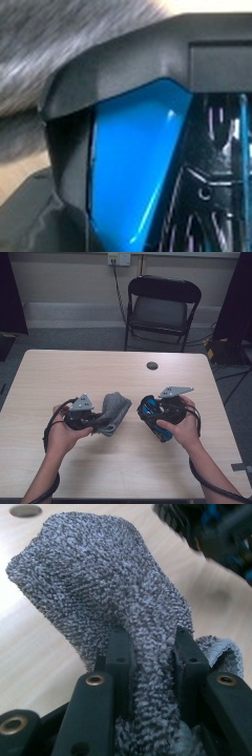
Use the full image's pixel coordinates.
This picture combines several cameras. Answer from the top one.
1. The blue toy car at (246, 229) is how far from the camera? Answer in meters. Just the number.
0.072
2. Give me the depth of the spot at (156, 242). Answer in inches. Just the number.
2.9
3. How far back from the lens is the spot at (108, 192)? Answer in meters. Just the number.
0.079
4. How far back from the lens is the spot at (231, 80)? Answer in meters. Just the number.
0.076
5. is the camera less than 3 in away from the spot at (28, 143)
No
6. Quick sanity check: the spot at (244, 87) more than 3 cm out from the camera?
Yes
